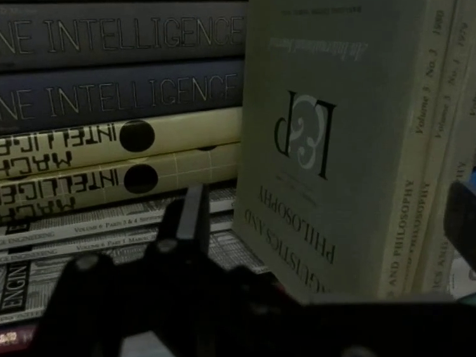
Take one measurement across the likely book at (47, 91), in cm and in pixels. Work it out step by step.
Physical span ~ 3.6 cm
Opposite edges: (46, 71), (51, 129)
Span in the image = sqrt((51 - 46)**2 + (129 - 71)**2) = 58 px
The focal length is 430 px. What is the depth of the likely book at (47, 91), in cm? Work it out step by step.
Distance = focal length * physical span / span in the image = 430 * 3.6 / 58 = 26.7 cm
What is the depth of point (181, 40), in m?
0.29
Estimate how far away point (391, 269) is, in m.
0.18
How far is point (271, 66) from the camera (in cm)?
26.4
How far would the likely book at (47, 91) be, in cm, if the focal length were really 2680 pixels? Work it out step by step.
Distance = focal length * physical span / span in the image = 2680 * 3.6 / 58 = 166.3 cm
